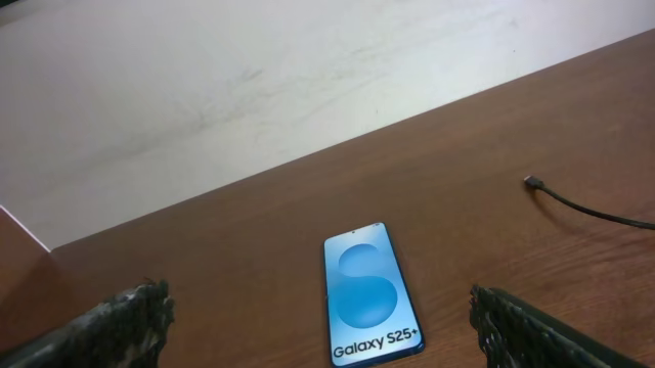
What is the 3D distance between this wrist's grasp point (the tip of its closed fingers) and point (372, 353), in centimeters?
19.0

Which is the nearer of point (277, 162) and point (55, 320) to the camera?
point (55, 320)

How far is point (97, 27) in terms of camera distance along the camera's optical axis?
0.502m

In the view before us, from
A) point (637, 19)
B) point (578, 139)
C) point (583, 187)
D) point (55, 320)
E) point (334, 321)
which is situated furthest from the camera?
point (637, 19)

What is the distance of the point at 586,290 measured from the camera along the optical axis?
0.804 ft

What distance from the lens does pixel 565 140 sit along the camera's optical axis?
1.335ft

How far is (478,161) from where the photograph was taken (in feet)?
1.423

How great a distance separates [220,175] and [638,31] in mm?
817

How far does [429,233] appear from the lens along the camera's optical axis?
35.0cm

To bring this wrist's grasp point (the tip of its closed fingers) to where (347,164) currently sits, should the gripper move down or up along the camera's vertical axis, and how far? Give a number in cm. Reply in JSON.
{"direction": "up", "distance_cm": 6.8}

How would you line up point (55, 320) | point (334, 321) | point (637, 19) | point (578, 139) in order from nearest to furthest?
point (334, 321), point (578, 139), point (55, 320), point (637, 19)

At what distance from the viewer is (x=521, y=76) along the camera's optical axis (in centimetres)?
61.6

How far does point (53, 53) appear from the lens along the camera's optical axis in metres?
0.511

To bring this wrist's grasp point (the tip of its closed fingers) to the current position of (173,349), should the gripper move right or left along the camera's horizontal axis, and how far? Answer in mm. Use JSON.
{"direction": "left", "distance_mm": 155}

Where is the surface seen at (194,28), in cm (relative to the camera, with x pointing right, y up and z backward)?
(-20.9, 24.6, -51.8)

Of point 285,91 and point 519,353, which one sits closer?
point 519,353

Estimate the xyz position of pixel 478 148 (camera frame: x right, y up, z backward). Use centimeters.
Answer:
(20.7, 5.0, -45.7)

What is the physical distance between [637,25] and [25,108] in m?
1.072

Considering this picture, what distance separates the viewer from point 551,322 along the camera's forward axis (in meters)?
0.071

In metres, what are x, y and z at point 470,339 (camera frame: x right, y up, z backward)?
(0.104, -0.114, -0.243)

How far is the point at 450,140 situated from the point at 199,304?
409mm

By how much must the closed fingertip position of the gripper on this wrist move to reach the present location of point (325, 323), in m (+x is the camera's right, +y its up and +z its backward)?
(-0.001, -0.091, -0.203)

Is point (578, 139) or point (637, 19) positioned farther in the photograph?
point (637, 19)

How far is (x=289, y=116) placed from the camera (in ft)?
1.972

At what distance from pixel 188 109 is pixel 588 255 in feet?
1.900

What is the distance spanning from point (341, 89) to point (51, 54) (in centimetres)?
46.1

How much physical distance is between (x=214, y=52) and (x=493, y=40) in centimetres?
48.0
